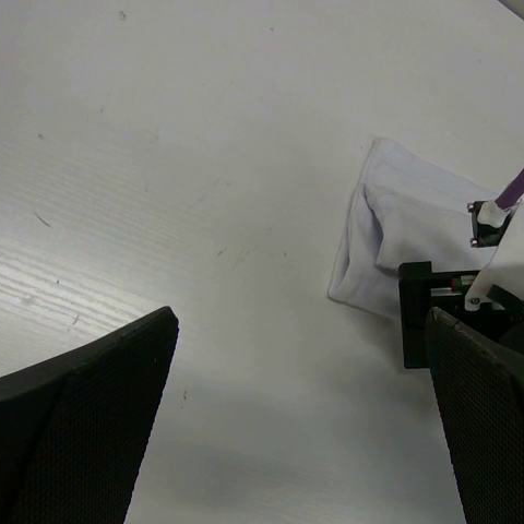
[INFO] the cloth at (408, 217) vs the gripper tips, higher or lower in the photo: higher
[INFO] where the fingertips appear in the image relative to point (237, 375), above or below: above
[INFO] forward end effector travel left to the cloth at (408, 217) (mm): 199
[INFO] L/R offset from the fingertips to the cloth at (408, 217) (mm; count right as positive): 89
